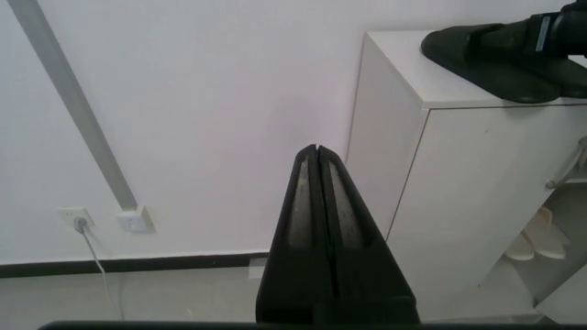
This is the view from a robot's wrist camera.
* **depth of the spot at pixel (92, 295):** 1071 millimetres
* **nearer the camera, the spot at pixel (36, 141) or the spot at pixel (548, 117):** the spot at pixel (548, 117)
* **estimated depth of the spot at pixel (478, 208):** 520 millimetres
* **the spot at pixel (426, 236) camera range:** 561 millimetres
